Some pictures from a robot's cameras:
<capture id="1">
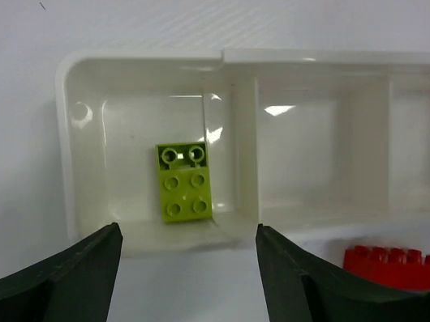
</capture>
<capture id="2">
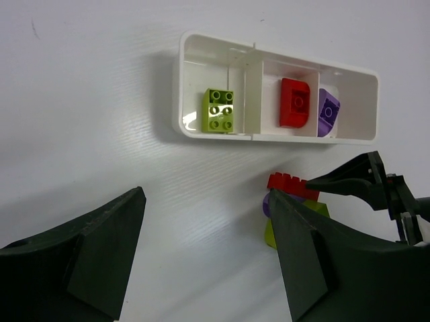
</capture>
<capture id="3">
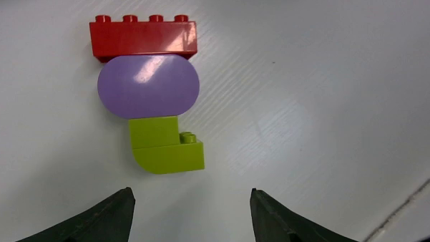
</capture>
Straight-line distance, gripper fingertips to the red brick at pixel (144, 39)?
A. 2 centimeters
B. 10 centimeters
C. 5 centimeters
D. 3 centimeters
B
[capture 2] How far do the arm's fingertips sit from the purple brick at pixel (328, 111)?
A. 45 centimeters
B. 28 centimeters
B
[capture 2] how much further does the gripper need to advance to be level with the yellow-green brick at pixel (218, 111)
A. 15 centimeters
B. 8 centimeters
A
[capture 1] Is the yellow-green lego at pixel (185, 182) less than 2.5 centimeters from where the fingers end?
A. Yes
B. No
B
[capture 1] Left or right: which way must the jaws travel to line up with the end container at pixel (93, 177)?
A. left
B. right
A
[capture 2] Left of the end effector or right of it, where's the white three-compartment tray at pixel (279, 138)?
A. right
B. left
A
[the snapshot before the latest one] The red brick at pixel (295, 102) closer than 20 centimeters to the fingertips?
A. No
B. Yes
A
